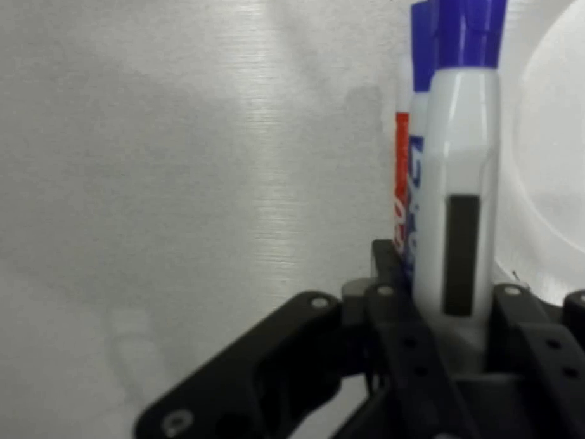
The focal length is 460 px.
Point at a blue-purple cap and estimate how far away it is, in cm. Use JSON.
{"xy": [471, 2], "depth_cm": 10.6}
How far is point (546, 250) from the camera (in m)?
0.248
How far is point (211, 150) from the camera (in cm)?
27.7
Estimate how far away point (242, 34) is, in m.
0.249
